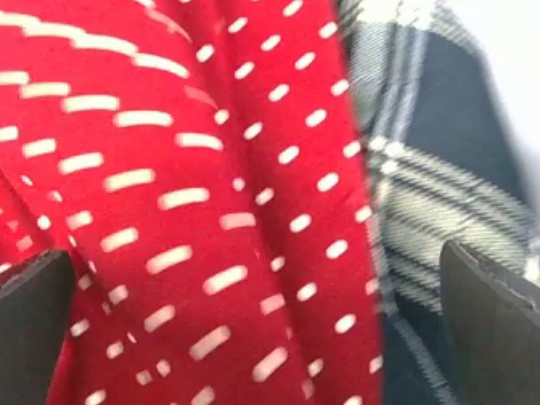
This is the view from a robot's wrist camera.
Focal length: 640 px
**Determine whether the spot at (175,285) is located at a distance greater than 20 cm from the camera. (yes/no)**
No.

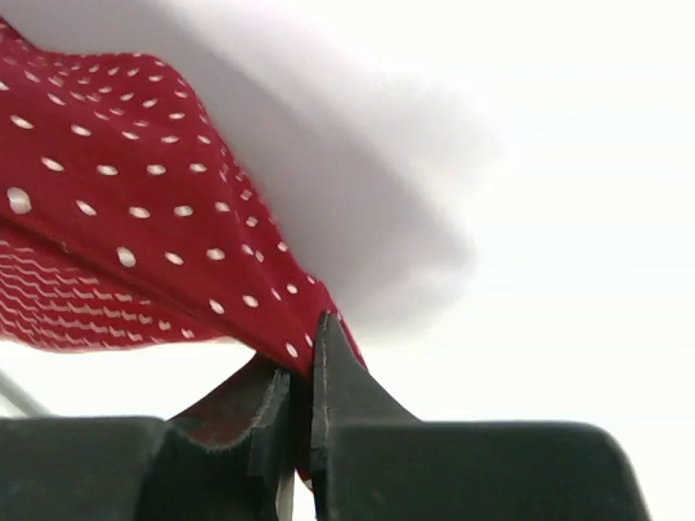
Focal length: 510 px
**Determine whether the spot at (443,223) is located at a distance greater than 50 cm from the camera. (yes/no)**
No.

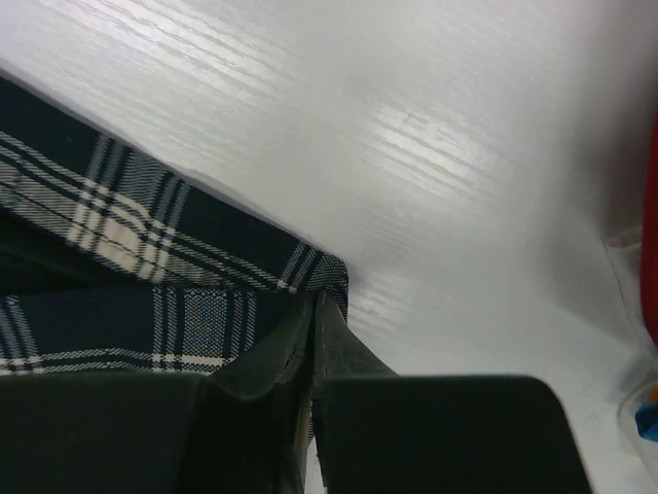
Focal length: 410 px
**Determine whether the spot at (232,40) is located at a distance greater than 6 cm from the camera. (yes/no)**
Yes.

